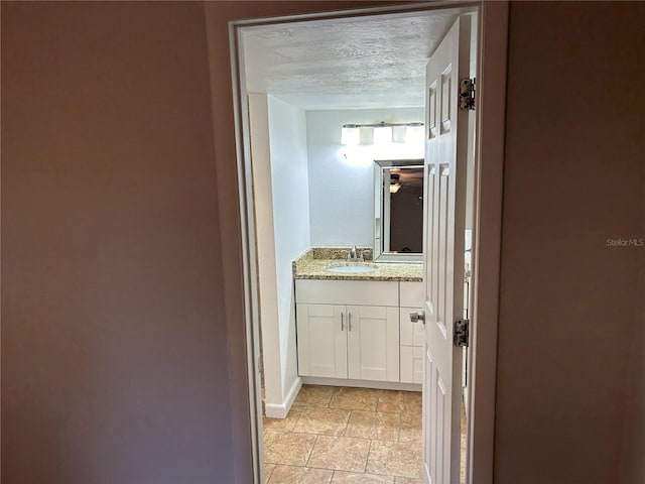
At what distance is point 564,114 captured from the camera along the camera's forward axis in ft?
3.86

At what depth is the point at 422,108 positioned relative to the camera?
3.41m

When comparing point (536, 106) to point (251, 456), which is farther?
point (251, 456)

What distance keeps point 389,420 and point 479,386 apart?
1788mm

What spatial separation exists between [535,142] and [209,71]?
2.98 feet

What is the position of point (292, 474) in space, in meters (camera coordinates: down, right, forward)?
(1.24, -0.16, 2.46)

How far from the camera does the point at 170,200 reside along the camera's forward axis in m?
1.40

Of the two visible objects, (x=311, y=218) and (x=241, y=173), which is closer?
(x=241, y=173)

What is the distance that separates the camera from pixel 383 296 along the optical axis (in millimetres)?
3145

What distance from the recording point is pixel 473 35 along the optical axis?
151 cm

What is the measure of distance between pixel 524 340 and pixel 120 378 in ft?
4.18

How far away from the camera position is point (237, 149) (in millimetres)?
1351

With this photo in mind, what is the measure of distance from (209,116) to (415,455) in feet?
7.12

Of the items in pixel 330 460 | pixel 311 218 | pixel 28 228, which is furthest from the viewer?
pixel 311 218

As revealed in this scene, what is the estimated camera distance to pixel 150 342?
1499mm

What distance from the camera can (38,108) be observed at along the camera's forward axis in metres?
1.41

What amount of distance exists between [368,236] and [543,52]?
2606mm

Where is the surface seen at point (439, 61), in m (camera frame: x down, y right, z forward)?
(-0.61, 0.40, 1.57)

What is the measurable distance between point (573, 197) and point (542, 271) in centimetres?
21

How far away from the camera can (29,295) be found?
5.04 feet

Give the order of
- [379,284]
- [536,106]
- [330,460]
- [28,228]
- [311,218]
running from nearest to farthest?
1. [536,106]
2. [28,228]
3. [330,460]
4. [379,284]
5. [311,218]

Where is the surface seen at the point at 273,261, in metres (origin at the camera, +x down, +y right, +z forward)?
(0.12, -0.30, 2.84)

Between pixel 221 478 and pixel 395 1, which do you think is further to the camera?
pixel 221 478
